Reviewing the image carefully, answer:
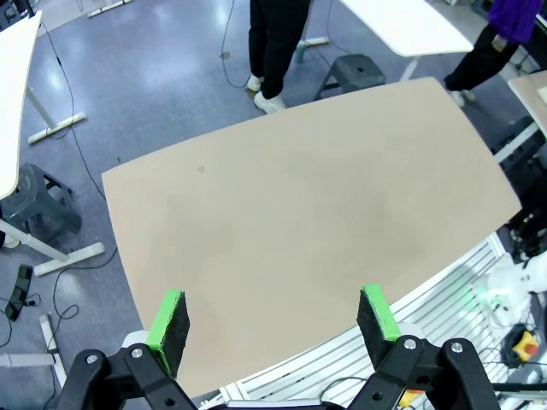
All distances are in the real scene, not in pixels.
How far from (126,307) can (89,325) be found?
244 mm

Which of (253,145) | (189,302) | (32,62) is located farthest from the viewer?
(32,62)

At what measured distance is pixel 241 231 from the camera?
2.354ft

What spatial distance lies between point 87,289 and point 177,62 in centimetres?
170.0

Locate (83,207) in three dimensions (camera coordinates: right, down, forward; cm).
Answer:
(-112.3, -2.8, 160.9)

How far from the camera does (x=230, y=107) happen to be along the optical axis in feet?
6.41

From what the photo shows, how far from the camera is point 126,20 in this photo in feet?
7.48

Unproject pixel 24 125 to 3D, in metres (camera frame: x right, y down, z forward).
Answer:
(-1.916, -0.664, 1.779)

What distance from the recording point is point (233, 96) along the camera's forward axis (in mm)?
1991

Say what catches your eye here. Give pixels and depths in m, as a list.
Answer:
- beige table [291, 222]: 0.737 m

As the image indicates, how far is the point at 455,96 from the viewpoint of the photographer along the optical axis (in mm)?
2166

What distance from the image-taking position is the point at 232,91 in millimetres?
2009

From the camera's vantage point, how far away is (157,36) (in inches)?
86.62

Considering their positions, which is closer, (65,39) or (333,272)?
(333,272)

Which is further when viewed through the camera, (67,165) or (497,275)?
(67,165)

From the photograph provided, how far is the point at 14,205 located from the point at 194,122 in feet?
3.92

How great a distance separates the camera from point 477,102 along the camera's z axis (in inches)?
89.49

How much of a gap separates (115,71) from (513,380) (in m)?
2.95
